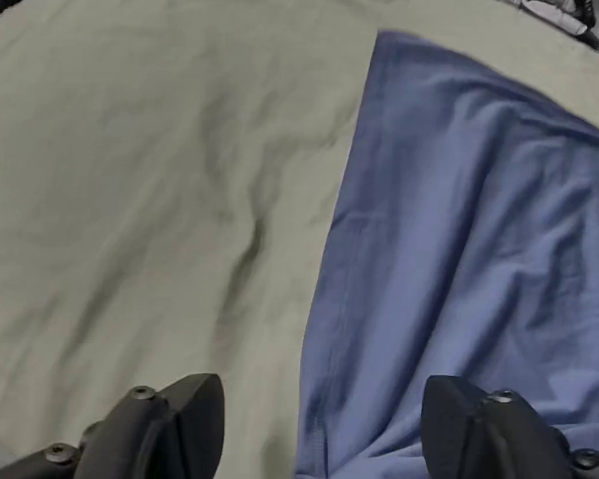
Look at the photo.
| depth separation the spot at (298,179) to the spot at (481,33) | 21.8 centimeters |
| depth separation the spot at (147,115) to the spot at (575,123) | 6.9 centimeters |
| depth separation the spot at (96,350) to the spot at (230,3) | 22.2 centimeters |
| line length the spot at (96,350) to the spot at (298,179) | 16.5 centimeters |
